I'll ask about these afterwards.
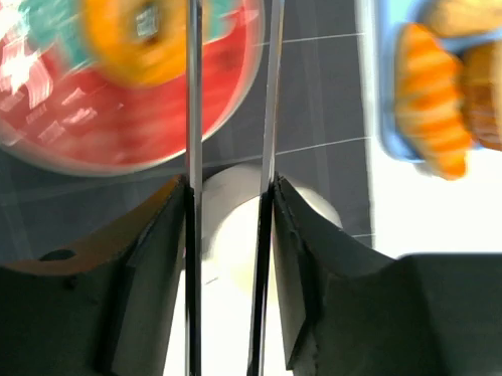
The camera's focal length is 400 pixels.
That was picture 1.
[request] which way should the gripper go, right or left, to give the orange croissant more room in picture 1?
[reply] Left
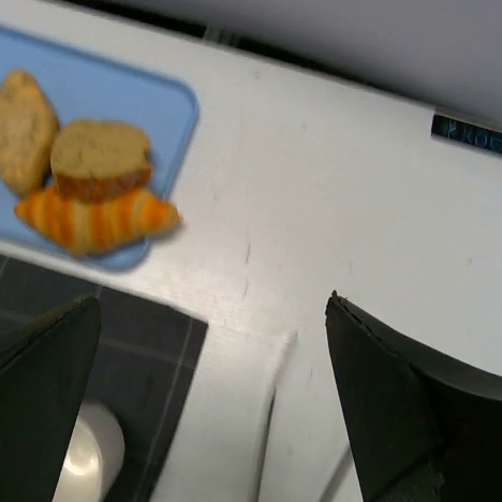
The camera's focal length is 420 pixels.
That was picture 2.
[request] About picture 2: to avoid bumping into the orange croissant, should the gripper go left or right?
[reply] Right
